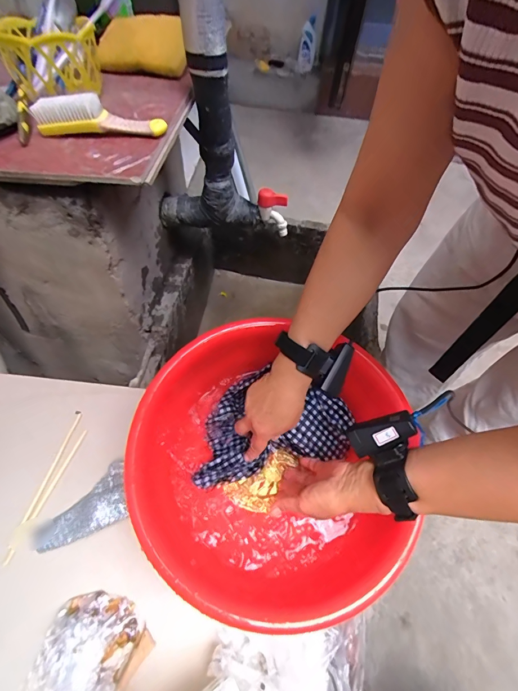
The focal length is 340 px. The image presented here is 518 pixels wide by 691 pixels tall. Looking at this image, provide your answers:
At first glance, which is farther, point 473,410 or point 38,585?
point 473,410

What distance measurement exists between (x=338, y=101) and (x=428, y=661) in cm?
193.9

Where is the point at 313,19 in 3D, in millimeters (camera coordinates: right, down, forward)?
(314, -1882, 1942)

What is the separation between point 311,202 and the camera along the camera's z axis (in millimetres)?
1640

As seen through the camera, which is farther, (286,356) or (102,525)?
(102,525)

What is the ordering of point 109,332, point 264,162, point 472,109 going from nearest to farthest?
1. point 472,109
2. point 109,332
3. point 264,162

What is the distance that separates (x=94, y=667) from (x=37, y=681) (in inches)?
3.03

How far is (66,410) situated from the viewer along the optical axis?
1.870 feet

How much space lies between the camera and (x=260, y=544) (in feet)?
1.469

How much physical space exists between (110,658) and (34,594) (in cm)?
14.0

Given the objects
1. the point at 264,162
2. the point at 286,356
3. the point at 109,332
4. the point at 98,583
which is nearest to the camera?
the point at 286,356

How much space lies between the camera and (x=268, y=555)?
0.442 metres

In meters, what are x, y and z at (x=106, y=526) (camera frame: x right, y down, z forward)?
(-0.216, 0.255, 0.476)

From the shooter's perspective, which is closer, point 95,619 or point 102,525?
point 95,619

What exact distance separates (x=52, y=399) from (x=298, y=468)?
16.81 inches

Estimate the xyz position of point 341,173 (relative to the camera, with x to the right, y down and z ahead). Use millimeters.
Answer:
(421, -874, 1713)

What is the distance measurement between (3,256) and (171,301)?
0.279 meters

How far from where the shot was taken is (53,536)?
461 mm

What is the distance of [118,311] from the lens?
0.591 m

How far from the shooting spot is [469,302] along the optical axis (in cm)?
60.1

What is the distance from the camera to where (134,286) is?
0.589m

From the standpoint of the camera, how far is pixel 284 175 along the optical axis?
1.777 meters

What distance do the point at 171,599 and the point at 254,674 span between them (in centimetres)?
13.1
